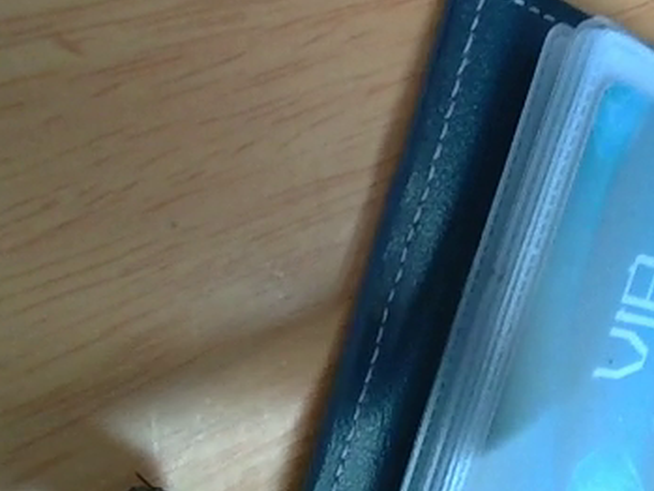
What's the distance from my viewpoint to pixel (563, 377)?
Roughly 10.7 cm
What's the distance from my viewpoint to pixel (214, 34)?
Roughly 8.5 cm
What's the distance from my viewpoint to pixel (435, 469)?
Roughly 10.2 cm
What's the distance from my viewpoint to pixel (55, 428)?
Roughly 8.9 cm
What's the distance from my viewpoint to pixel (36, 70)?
Roughly 7.8 cm
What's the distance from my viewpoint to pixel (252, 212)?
Roughly 9.3 cm
